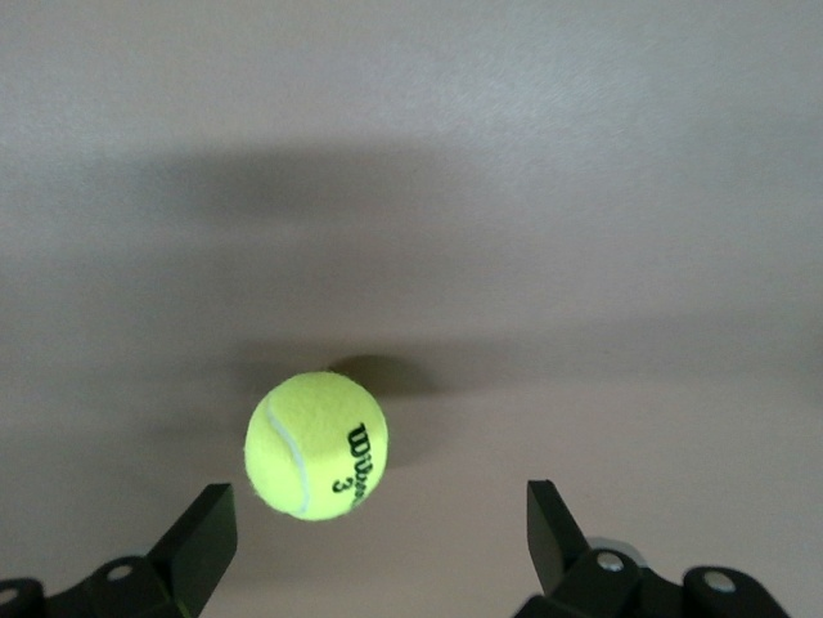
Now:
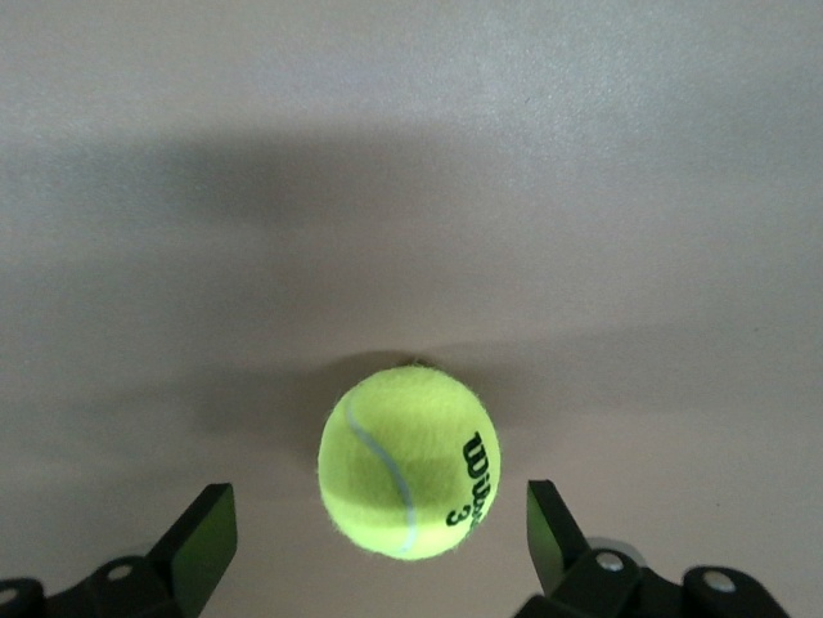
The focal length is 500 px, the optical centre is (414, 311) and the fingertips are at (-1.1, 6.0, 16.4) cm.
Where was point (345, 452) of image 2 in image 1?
[260, 435]
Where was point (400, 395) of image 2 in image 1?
[304, 393]
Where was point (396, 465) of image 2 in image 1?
[294, 445]
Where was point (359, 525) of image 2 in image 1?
[270, 491]
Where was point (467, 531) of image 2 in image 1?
[353, 498]
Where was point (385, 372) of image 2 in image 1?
[304, 374]
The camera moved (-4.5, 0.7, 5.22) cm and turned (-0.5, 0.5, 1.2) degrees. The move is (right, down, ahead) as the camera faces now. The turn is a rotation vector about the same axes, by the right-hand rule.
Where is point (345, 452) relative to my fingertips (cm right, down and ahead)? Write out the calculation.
Same point in image 1: (260, 435)
Lens distortion: small
Without the rotation = (260, 435) rotated by (0.5, -0.5, -1.2) degrees = (258, 434)
Parallax in x = 258 - 345 = -87 px
Pixels from centre = 258 - 414 = -156 px
Depth = (focal length * move right - pixels from centre * move ahead) / parallax = (500 * (-4.5) - (-156) * 5.22) / (-87) = (-2250 - (-814.32)) / (-87) = -1435.68 / (-87) = 16.5 cm
Right of the camera = (x - centre x) * depth / focal length = (345 - 414) * 16.5 / 500 = -2.3 cm
Down from the camera = (y - centre y) * depth / focal length = (452 - 311) * 16.5 / 500 = 4.7 cm
From the fingertips = (right, down, depth) - fingertips = (-2.3, 4.7, 16.5) - (-1.1, 6.0, 16.4) = (-1.2, -1.3, 0.1) cm
If I closed now, would that point be between the fingertips? maybe
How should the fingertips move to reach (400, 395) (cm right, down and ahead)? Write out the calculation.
Same point in image 1: (304, 393)
Lens distortion: small
Without the rotation = (304, 393) rotated by (0.5, -0.5, -1.2) degrees = (301, 391)
Parallax in x = 301 - 400 = -99 px
Pixels from centre = 301 - 414 = -113 px
Depth = (focal length * move right - pixels from centre * move ahead) / parallax = (500 * (-4.5) - (-113) * 5.22) / (-99) = (-2250 - (-589.86)) / (-99) = -1660.14 / (-99) = 16.8 cm
Right of the camera = (x - centre x) * depth / focal length = (400 - 414) * 16.8 / 500 = -0.5 cm
Down from the camera = (y - centre y) * depth / focal length = (395 - 311) * 16.8 / 500 = 2.8 cm
From the fingertips = (right, down, depth) - fingertips = (-0.5, 2.8, 16.8) - (-1.1, 6.0, 16.4) = (0.6, -3.2, 0.4) cm
If I closed now, would that point be between the fingertips? no
